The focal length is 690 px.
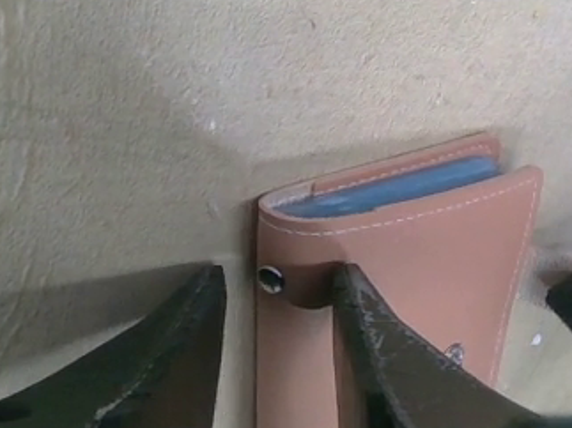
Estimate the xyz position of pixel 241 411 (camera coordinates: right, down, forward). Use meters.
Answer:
(-0.011, 0.050, 0.181)

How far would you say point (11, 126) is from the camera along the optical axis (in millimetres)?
115

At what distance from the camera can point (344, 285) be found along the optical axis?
129 millimetres

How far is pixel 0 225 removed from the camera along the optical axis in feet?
0.40

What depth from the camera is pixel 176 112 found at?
0.423 ft

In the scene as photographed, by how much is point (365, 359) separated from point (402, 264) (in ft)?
0.23

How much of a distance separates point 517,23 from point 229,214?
8.6 centimetres

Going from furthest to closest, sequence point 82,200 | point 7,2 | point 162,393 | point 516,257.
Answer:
point 516,257 → point 82,200 → point 7,2 → point 162,393

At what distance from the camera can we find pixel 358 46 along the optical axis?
14.3 centimetres

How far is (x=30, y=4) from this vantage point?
106 mm

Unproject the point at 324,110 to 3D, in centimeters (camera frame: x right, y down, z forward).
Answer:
(0.8, -2.2, 14.7)

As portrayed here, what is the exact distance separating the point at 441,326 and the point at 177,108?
9.3cm

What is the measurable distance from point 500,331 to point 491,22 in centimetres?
8.8

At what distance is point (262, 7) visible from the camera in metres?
0.13

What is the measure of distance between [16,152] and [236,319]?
2.63 inches

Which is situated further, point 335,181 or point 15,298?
point 335,181

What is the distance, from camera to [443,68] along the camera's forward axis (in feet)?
0.52

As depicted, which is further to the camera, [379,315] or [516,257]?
[516,257]

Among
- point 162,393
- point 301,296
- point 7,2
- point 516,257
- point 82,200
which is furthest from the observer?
point 516,257

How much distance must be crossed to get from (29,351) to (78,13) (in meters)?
0.07

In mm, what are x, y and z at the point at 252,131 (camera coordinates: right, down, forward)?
(-7, -17, 140)

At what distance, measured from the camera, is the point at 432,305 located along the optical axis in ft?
0.57

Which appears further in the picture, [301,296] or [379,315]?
[301,296]
